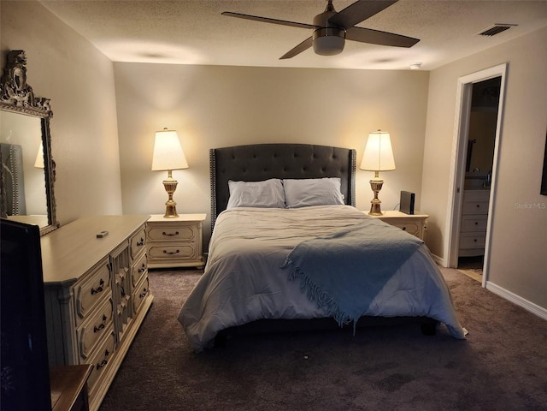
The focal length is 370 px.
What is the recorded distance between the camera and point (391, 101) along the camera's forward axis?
183 inches

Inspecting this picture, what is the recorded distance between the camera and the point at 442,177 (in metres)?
4.39

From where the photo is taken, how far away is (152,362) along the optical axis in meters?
2.34

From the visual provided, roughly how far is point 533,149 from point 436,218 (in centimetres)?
158

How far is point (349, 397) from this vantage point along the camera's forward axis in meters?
2.01

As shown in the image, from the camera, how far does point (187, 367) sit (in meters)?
2.28

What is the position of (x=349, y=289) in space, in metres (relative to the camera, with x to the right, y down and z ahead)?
(0.50, 0.56, 2.43)

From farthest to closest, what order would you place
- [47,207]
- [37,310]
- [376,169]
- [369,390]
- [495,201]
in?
[376,169], [495,201], [47,207], [369,390], [37,310]

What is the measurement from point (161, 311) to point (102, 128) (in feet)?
6.46

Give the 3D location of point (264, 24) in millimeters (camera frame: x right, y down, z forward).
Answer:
(-71, -1429, 2891)

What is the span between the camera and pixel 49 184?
8.20 ft

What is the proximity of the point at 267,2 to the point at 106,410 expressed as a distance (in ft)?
8.67

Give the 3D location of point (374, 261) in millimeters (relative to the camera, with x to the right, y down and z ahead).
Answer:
(688, 380, 2484)

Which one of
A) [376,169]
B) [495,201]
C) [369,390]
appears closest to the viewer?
[369,390]

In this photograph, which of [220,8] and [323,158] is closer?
[220,8]

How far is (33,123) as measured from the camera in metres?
2.33

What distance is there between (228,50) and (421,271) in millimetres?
2746

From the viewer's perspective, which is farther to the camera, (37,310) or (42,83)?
(42,83)

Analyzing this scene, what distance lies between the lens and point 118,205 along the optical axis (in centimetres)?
424

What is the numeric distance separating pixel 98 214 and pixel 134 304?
4.10ft

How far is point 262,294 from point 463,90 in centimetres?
321

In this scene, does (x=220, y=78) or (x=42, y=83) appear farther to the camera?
(x=220, y=78)

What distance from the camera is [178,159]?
13.3 ft
